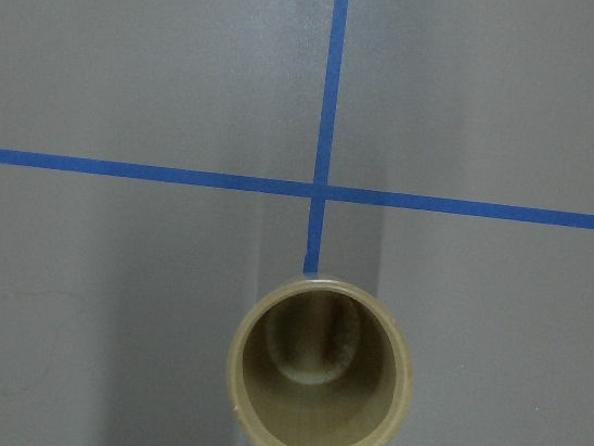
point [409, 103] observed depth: 355 millimetres
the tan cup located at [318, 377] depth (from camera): 336 millimetres
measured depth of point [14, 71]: 360 millimetres
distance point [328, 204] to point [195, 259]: 101 millimetres
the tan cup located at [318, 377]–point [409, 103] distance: 200 millimetres
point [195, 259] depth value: 351 millimetres
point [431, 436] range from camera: 344 millimetres
